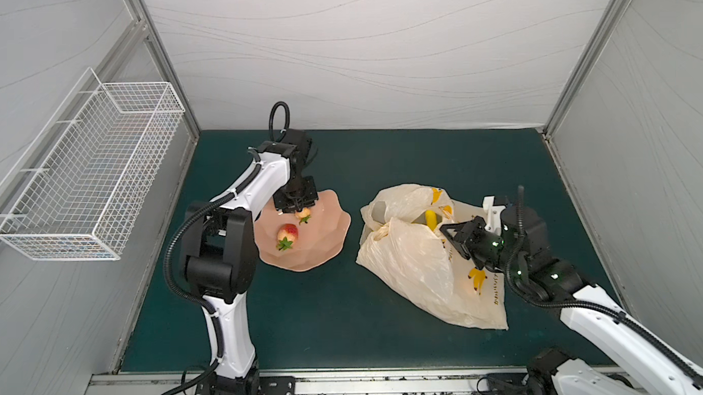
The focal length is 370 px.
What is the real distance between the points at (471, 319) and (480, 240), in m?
0.248
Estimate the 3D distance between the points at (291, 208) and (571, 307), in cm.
57.6
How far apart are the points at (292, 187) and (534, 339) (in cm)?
62.9
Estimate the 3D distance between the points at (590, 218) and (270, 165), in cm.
94.9
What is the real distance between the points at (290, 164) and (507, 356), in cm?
62.2
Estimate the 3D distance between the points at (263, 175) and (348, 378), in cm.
47.9
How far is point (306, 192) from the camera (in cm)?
87.0
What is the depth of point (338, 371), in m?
0.791
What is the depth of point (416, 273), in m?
0.758
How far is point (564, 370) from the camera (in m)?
0.641
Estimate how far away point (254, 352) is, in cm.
67.2
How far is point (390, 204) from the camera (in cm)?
93.2
